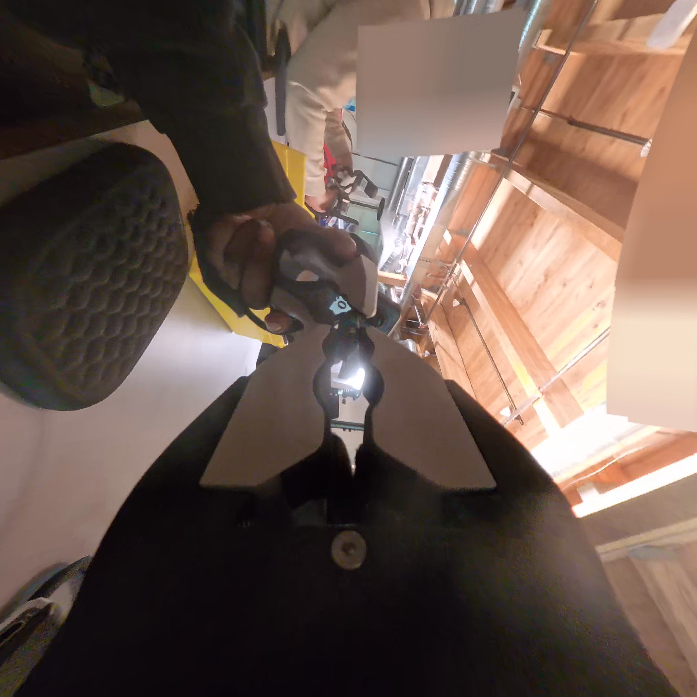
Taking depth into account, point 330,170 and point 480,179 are 192 in apart.
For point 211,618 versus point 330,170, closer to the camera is point 211,618.
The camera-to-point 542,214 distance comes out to 141 in.
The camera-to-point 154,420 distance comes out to 12 in.
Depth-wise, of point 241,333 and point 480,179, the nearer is point 241,333.
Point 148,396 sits 12 in from the camera.
